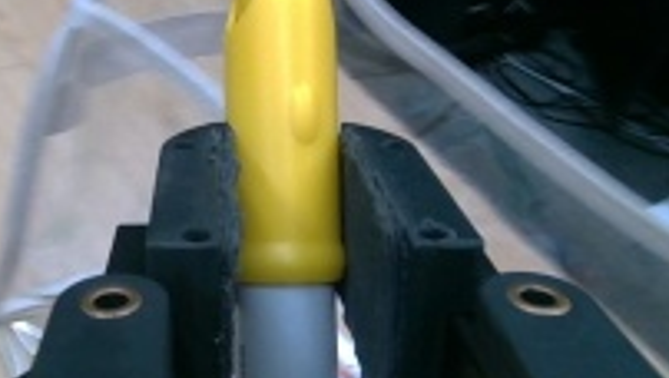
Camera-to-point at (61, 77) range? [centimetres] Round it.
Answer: The depth is 26cm.
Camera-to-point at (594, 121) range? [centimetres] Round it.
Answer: The depth is 199cm.
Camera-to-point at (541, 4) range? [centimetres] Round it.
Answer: The depth is 207cm.
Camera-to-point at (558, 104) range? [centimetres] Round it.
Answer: The depth is 200cm.
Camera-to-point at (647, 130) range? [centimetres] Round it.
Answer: The depth is 202cm.
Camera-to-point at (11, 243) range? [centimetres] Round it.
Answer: The depth is 29cm.
